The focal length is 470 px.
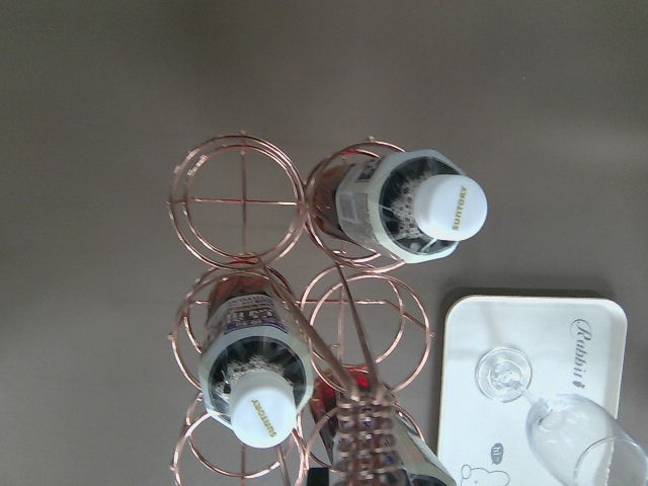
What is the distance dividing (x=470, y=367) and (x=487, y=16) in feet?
1.318

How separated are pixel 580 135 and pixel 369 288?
11.84 inches

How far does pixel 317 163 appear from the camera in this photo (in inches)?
20.71

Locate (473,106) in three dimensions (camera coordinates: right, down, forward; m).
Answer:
(0.167, -0.156, 0.530)

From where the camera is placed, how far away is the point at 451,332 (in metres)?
0.559

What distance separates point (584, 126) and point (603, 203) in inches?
3.67

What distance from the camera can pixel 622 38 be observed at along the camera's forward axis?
532 mm

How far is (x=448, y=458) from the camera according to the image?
22.81 inches

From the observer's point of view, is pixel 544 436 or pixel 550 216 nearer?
pixel 544 436

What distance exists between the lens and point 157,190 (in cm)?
51.7

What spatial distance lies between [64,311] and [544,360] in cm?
56.3

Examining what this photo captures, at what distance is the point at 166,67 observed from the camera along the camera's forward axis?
0.501 m

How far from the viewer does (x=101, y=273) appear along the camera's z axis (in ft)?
1.719

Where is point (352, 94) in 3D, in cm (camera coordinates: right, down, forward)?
(3.1, -16.7, 51.9)

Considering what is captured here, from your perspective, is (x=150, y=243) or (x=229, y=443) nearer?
(x=150, y=243)

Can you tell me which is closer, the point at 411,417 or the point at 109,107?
the point at 109,107

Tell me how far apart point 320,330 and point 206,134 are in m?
0.256

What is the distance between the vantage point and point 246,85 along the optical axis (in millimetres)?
510

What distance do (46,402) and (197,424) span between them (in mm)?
174

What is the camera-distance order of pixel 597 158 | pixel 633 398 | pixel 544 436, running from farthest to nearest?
pixel 633 398 > pixel 597 158 > pixel 544 436

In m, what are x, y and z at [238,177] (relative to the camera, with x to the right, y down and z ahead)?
(-0.095, -0.075, 0.522)

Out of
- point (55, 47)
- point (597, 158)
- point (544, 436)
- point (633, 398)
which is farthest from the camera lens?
point (633, 398)

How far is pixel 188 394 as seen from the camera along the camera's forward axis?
0.548 m
